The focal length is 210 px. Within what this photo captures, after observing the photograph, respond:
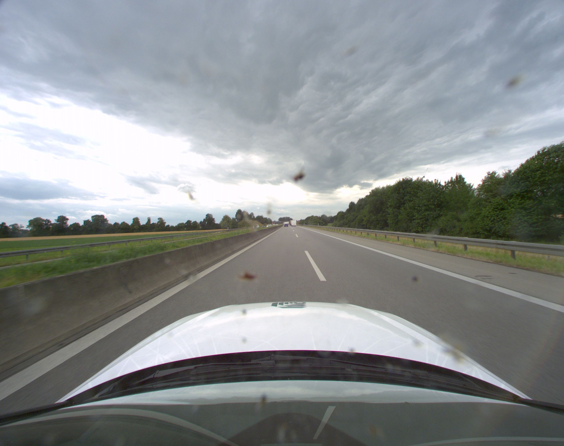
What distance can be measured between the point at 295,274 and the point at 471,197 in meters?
52.8

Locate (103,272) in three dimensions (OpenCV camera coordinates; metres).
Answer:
(-3.27, 0.91, 3.78)

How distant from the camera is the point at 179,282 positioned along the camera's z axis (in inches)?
216

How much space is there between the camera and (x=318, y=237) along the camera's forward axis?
20837 millimetres

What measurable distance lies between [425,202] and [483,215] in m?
15.0

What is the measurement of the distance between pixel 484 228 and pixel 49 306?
1690 inches

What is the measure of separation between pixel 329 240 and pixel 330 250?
682cm

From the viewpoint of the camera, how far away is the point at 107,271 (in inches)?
151

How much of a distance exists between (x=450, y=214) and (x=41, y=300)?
54403 mm

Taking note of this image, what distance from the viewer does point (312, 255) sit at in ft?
31.3

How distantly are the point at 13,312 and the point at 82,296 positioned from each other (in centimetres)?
85

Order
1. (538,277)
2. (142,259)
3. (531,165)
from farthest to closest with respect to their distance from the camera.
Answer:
(531,165) → (538,277) → (142,259)

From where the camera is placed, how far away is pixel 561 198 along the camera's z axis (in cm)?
2481

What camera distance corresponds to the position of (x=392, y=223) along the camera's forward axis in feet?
195

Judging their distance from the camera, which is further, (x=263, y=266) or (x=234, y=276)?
(x=263, y=266)

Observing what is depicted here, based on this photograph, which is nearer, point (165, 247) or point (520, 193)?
point (165, 247)

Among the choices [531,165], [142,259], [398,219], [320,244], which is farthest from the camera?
[398,219]

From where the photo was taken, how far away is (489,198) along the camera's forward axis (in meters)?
32.6

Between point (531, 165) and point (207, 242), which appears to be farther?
point (531, 165)

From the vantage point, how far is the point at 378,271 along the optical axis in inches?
250

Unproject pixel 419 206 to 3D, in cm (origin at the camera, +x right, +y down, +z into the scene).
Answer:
(3220, -362, 5089)

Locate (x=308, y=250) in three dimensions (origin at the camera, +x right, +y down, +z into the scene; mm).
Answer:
(1231, 1537, 11431)

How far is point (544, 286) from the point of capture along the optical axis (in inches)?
184
